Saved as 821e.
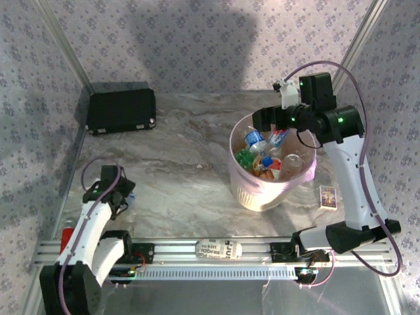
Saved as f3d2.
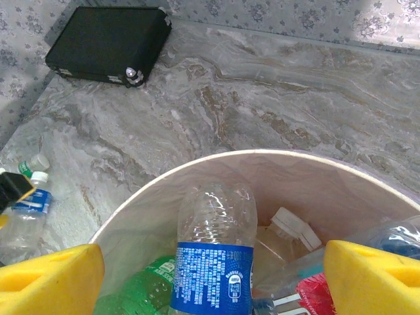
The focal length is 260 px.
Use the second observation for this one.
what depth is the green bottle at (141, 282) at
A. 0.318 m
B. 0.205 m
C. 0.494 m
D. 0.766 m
B
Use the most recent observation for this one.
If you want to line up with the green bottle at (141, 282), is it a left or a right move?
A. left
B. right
A
